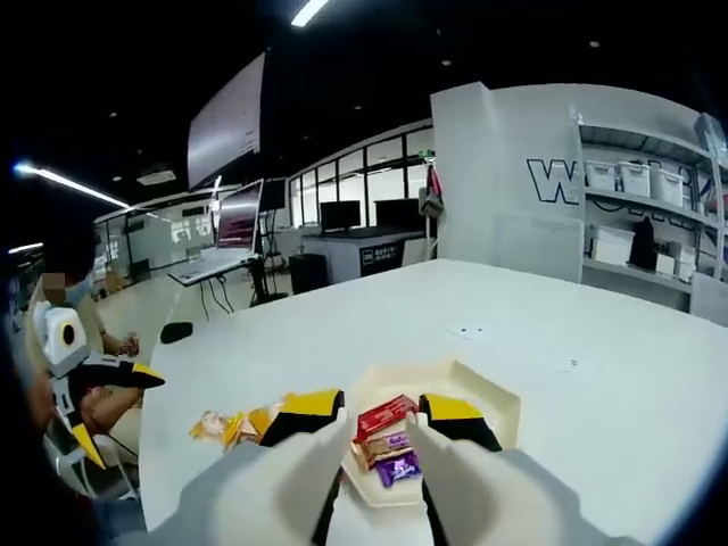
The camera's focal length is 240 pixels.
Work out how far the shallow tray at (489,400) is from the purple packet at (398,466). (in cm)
13.2 cm
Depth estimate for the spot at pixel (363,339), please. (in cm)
45.0 cm
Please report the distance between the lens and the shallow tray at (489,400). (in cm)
23.8 cm
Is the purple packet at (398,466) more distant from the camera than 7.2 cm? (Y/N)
Y
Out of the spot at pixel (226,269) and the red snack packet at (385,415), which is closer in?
the red snack packet at (385,415)
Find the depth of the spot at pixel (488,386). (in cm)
25.3 cm
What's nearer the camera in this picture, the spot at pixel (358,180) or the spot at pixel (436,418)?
the spot at pixel (436,418)
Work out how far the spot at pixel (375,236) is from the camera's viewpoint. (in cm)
247.7 cm
